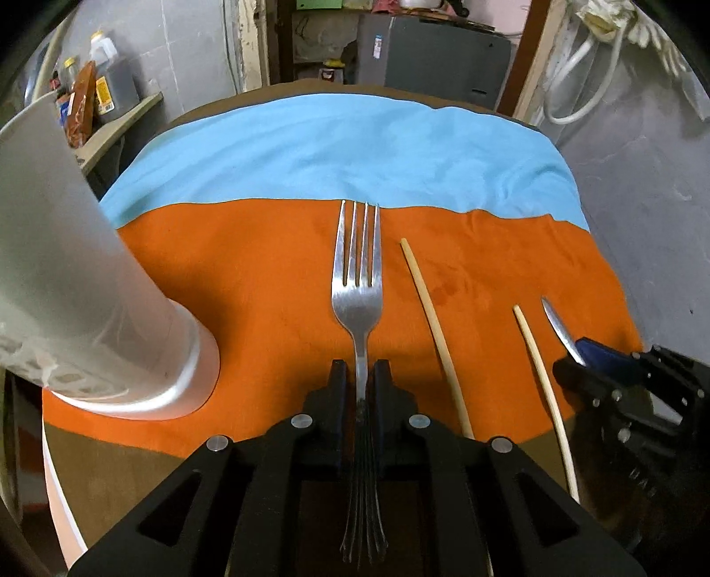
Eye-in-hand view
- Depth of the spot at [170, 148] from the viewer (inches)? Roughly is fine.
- 7 inches from the camera.
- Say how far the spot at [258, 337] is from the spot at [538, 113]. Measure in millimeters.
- The distance is about 846 millimeters.
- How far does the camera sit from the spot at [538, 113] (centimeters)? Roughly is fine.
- Depth: 49 centimeters.
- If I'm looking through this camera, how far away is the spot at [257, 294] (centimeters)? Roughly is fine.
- The spot at [257, 294] sits about 13 centimeters away.
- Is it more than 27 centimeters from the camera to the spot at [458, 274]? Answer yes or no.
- No.
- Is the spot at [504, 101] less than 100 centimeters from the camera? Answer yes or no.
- Yes.
